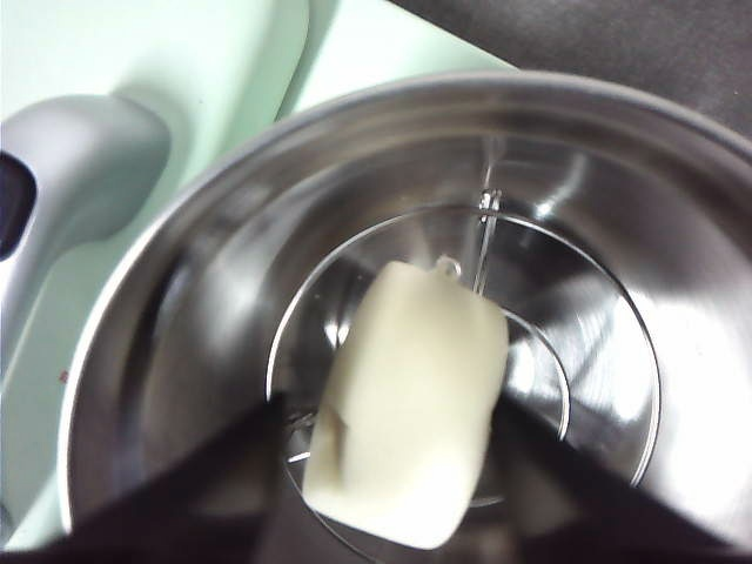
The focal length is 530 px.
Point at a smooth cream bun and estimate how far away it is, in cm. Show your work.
Position in the image: (410, 405)
Edges: (372, 532), (449, 276)
Apparent span = √((449 − 372)² + (532 − 276)²) = 267 px
Physical span ≈ 5.9 cm
Depth = focal length × physical span / apparent span = 530 × 5.9 / 267 = 11.7 cm
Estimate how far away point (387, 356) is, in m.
0.108
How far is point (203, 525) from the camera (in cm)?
7.9
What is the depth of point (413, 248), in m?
0.151
